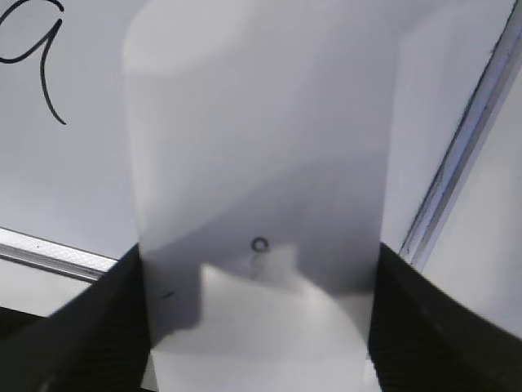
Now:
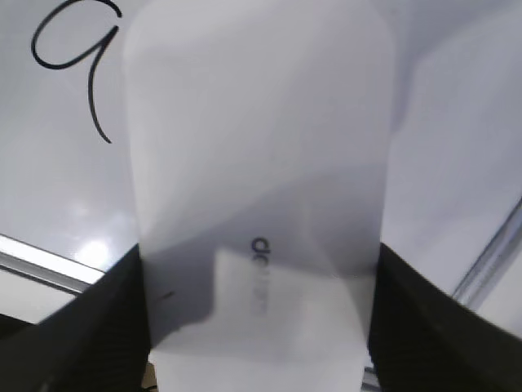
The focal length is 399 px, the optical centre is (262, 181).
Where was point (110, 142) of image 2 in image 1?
[65, 123]
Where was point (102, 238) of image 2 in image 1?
[68, 215]
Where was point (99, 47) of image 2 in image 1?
[46, 39]
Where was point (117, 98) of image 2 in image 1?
[67, 83]
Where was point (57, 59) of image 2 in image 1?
[12, 53]
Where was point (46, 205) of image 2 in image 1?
[14, 188]
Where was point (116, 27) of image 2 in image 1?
[60, 20]
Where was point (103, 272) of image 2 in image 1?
[72, 249]
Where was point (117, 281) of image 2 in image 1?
on the gripper
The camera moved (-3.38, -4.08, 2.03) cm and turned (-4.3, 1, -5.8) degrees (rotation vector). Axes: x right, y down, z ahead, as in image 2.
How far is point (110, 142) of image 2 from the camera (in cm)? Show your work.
Match in image 1: (65, 123)
Lens distortion: small
Without the rotation = (65, 123) rotated by (4.3, -1, 5.8) degrees = (62, 71)
Shift in y = 71 - 142 = -71 px
Pixels from centre = 71 - 181 = -110 px
Depth = (focal length · move down - pixels from centre · move ahead) / shift = (399 · (-4.08) - (-110) · 2.03) / (-71) = (-1627.92 - (-223.3)) / (-71) = -1404.62 / (-71) = 19.8 cm
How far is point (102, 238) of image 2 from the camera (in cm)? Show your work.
Match in image 1: (68, 215)
Lens distortion: small
Without the rotation = (68, 215) rotated by (4.3, -1, 5.8) degrees = (59, 165)
Shift in y = 165 - 238 = -73 px
Pixels from centre = 165 - 181 = -16 px
Depth = (focal length · move down - pixels from centre · move ahead) / shift = (399 · (-4.08) - (-16) · 2.03) / (-73) = (-1627.92 - (-32.48)) / (-73) = -1595.44 / (-73) = 21.9 cm
